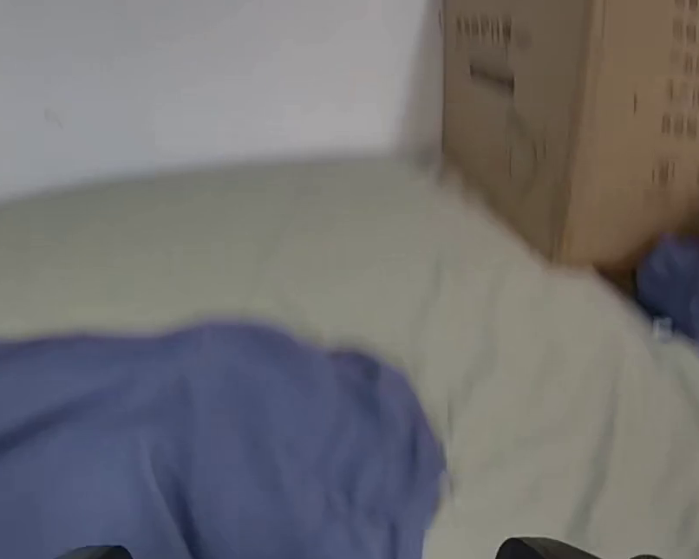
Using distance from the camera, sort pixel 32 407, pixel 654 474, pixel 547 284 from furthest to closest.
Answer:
1. pixel 547 284
2. pixel 32 407
3. pixel 654 474

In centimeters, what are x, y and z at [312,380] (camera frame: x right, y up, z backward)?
(-3.1, -8.5, -41.0)

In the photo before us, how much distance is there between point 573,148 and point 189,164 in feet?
2.841

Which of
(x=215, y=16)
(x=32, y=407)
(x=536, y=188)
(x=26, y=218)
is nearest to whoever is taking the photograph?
(x=32, y=407)

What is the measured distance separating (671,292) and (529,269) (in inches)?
7.59

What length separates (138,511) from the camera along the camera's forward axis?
1.034ft

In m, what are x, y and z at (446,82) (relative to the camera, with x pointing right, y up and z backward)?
(0.223, 0.454, -1.071)

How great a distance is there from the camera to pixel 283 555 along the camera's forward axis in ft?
0.937

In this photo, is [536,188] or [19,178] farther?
[19,178]

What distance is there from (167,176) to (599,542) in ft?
3.442

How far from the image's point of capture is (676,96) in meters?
0.529

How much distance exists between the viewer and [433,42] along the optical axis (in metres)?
1.060

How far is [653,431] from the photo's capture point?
380 millimetres

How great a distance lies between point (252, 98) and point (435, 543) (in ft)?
3.328

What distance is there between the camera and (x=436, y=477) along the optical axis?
349mm

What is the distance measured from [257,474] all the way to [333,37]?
0.977m

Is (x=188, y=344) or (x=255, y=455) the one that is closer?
(x=255, y=455)

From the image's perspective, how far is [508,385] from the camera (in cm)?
44.1

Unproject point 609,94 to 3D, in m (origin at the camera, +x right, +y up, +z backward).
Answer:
(0.318, 0.231, -0.530)

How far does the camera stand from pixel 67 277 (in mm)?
648

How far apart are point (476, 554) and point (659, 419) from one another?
0.766 feet

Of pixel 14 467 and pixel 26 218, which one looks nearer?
pixel 14 467

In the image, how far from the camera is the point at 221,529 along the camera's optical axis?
30.4cm
